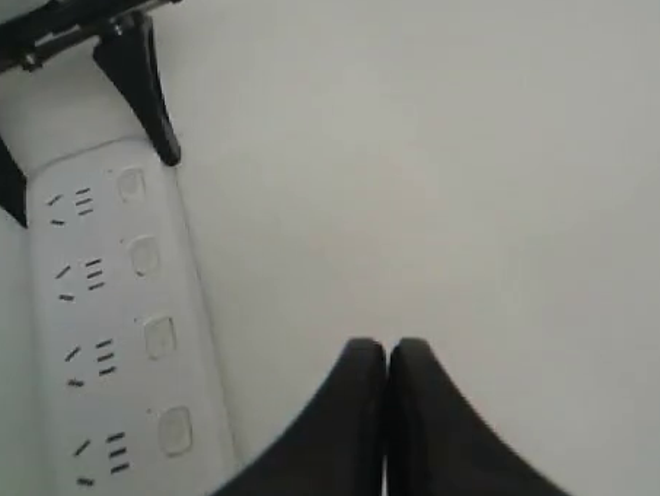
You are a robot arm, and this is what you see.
[INFO] estimated depth of the strip seen at (130, 345) (millimeters): 331
[INFO] the point at (490, 369) distance from viewpoint (millimeters): 324
[INFO] depth order the point at (571, 28) vs the point at (598, 417) - farther: point at (571, 28)
[INFO] depth to the point at (286, 473) (millimeters): 76
[INFO] the point at (576, 212) depth (millimeters): 347
[INFO] the strip seen at (130, 345) ↔ the point at (286, 473) distance (millimeters): 270
[INFO] Euclidean distance the point at (576, 212) to the point at (571, 28) (millimeters): 114
